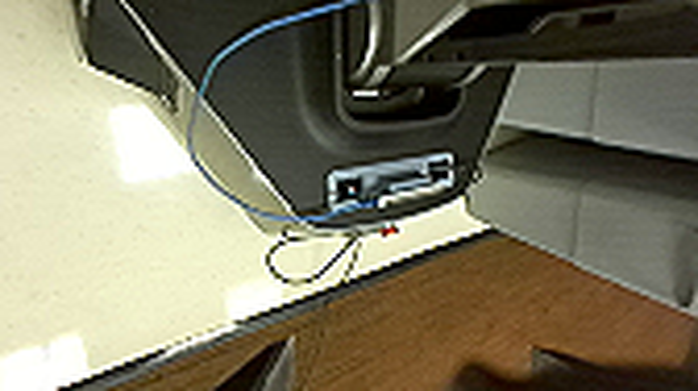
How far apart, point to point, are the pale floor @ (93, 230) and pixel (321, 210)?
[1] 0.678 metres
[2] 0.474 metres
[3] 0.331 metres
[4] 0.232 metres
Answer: 2
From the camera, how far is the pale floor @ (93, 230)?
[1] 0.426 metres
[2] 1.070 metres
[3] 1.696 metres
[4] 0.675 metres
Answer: 4
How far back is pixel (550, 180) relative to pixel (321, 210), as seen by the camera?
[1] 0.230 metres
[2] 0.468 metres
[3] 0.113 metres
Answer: 2
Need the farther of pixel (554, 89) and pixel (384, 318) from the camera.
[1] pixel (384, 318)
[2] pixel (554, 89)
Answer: 1
